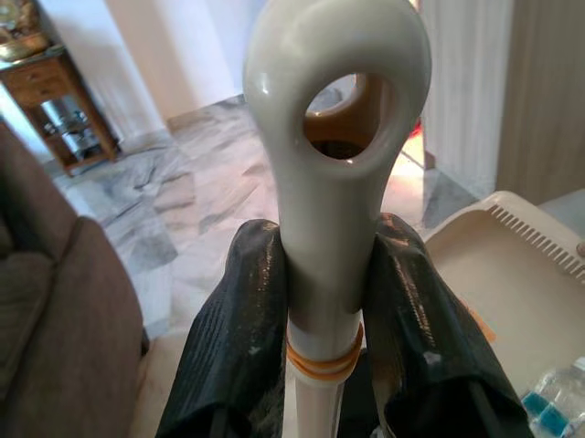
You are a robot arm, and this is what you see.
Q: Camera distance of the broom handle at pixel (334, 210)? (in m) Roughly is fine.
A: roughly 0.07 m
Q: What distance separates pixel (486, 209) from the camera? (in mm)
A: roughly 466 mm
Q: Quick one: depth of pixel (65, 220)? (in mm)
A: roughly 849 mm
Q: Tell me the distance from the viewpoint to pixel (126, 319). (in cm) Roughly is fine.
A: roughly 89 cm
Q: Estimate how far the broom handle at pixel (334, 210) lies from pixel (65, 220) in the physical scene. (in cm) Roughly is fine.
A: roughly 95 cm
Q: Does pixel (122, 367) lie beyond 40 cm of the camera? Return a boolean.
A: true
